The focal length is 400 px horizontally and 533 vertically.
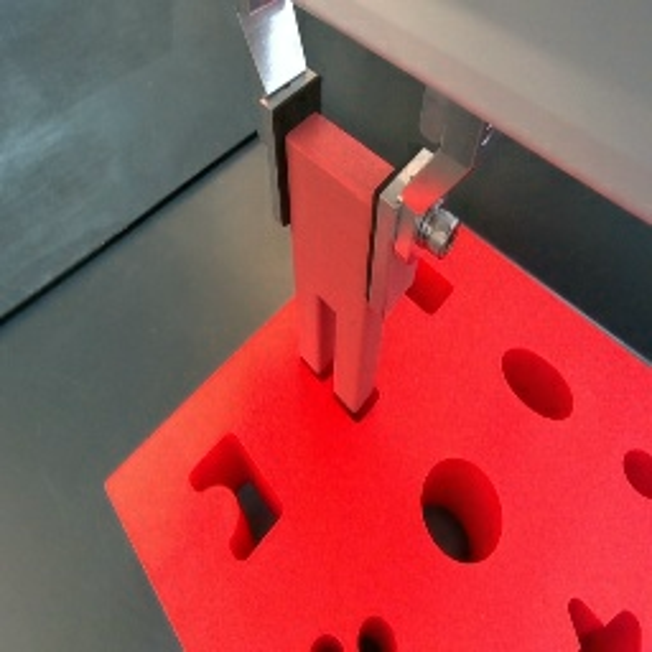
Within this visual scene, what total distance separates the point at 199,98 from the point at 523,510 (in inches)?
13.53

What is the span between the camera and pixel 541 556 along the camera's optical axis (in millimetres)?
164

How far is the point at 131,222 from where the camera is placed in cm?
32.4

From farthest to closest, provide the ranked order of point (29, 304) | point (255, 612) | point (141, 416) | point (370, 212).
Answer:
1. point (29, 304)
2. point (141, 416)
3. point (255, 612)
4. point (370, 212)

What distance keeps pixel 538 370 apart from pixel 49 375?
30.5cm

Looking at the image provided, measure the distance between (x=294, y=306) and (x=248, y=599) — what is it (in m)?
0.12

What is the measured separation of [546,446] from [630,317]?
135 mm

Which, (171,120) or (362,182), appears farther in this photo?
(171,120)

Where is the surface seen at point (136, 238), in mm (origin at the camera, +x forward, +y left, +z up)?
(322, 148, 54)

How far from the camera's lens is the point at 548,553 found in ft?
0.54

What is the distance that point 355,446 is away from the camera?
0.19 metres

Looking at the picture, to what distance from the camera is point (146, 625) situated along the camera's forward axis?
0.656 feet

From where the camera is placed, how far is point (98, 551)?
8.50 inches

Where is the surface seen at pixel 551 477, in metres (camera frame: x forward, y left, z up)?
(0.179, -0.106, -0.052)

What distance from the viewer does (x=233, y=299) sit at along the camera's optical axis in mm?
292

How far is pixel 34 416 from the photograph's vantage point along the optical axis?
25.3 centimetres

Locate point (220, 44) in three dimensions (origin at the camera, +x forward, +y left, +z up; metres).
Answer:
(0.367, 0.092, 0.196)

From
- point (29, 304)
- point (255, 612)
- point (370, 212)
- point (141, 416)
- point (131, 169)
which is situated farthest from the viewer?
point (131, 169)

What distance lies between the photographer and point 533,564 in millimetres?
163

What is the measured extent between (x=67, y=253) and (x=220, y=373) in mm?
179

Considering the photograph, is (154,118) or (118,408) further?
(154,118)

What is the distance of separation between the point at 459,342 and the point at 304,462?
0.10m
